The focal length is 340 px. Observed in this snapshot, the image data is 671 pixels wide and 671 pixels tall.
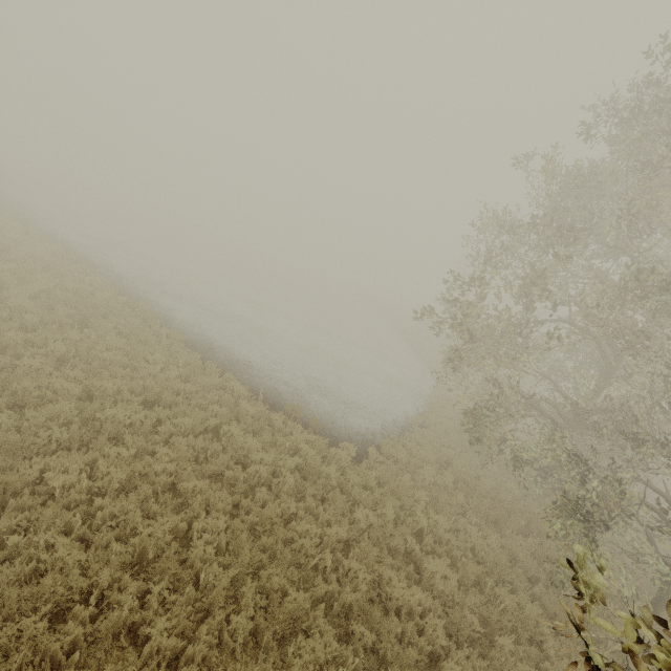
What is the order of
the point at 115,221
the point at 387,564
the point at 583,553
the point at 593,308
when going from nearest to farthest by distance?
the point at 583,553
the point at 387,564
the point at 593,308
the point at 115,221

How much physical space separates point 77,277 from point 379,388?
14826 mm

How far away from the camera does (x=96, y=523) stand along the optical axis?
5.55m

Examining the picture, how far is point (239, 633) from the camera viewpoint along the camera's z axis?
197 inches

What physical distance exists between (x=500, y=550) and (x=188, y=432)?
28.7ft

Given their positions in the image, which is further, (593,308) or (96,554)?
(593,308)

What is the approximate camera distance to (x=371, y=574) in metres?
6.70

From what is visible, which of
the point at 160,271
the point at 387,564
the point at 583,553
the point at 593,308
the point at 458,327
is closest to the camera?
the point at 583,553

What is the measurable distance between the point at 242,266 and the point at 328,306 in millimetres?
10382

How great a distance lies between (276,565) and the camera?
6.08 metres

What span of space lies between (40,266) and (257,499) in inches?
529

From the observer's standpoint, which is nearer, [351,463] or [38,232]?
[351,463]

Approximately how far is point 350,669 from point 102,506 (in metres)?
4.83

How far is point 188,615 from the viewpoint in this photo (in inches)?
198

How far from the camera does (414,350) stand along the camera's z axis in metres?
31.9

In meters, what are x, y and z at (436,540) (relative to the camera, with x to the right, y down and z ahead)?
(2.64, 5.35, 8.75)

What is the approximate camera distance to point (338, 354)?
21.6m

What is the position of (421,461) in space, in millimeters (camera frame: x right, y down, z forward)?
(3144, 4592, 12195)

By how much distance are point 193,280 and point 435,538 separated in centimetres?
2073

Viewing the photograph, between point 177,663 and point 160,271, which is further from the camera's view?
point 160,271

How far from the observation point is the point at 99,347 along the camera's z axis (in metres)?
9.79
